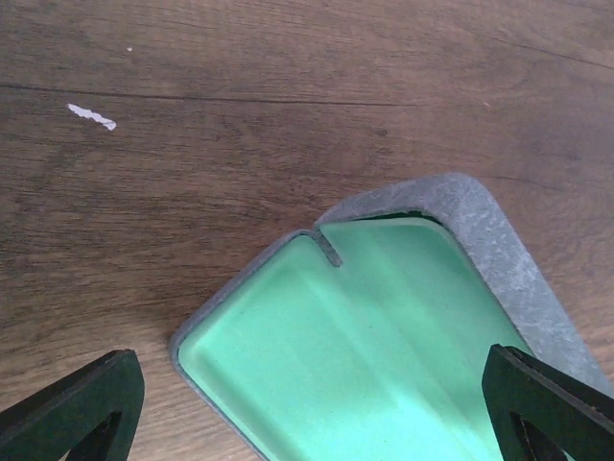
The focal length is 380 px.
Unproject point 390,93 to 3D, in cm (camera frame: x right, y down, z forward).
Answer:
(4.0, -7.1, 18.9)

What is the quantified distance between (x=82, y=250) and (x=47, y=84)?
0.055 meters

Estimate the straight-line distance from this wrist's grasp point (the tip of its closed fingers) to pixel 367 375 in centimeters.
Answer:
7.8

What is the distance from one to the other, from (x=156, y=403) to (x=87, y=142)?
91 millimetres

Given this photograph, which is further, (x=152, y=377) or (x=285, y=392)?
(x=285, y=392)

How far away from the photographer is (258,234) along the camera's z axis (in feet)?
0.489

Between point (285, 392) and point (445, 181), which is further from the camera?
point (285, 392)

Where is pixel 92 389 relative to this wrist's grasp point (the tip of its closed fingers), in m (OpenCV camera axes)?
(-0.045, -0.003, -0.020)

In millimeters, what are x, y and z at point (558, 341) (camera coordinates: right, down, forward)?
(61, 26, 92)

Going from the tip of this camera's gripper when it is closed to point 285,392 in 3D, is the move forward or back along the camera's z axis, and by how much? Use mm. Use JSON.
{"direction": "forward", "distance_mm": 52}

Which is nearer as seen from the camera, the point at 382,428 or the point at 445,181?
the point at 445,181

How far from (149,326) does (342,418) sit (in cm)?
8.8

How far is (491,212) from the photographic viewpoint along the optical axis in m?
0.084

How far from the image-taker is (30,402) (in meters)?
0.065

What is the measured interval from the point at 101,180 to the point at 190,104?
4.3 cm

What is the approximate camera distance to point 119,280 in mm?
125

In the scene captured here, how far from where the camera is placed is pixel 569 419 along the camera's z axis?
0.064 m

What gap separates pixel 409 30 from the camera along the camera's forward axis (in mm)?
200

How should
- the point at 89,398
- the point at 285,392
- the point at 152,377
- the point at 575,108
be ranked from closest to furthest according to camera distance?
1. the point at 89,398
2. the point at 152,377
3. the point at 285,392
4. the point at 575,108

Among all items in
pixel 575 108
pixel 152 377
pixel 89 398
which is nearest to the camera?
pixel 89 398

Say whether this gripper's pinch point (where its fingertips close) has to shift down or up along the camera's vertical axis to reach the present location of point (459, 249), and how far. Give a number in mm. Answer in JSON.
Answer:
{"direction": "up", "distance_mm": 31}

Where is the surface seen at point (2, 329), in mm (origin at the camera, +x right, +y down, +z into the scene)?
(-91, 28, 110)

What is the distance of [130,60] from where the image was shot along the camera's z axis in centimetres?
13.4

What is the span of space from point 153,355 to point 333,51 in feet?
0.493

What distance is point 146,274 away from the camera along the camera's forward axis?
12.9 centimetres

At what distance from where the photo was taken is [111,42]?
0.131 metres

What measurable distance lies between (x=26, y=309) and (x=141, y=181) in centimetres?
5.3
